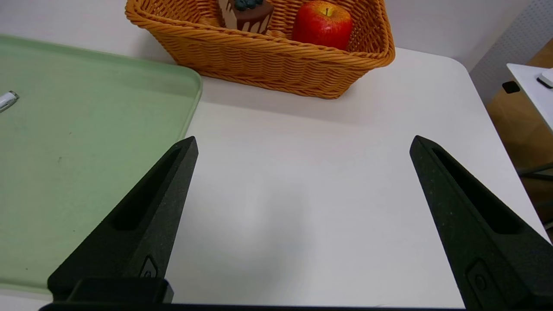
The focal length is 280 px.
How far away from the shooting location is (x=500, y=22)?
0.448 meters

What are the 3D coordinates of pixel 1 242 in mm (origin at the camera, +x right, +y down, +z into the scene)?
(-216, 65, 218)

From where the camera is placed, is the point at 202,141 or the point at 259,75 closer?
the point at 202,141

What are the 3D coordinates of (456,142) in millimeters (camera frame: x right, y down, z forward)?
(234, -22, 369)

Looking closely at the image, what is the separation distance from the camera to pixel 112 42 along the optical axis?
0.388 metres

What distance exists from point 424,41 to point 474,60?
11.2 cm

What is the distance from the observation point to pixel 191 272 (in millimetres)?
226

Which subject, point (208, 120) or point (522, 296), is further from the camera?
point (208, 120)

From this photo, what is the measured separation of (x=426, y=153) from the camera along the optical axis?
4.51 inches

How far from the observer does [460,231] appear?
0.294 feet

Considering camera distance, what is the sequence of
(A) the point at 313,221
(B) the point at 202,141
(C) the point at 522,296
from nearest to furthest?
(C) the point at 522,296
(A) the point at 313,221
(B) the point at 202,141

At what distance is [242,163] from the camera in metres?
0.299

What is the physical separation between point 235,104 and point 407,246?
24.7 cm

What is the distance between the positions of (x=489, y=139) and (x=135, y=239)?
45.4 centimetres

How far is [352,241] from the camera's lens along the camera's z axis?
0.262m

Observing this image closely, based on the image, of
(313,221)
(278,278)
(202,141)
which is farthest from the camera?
(202,141)

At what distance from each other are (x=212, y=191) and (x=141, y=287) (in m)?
0.217

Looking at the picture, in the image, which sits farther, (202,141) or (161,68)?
(161,68)

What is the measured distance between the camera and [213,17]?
435 millimetres

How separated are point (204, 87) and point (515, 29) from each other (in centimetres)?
135.1

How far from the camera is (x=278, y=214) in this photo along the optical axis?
26.8 centimetres

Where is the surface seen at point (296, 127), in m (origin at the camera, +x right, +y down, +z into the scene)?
(0.021, -0.038, 0.342)

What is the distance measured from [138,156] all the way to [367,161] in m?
0.249
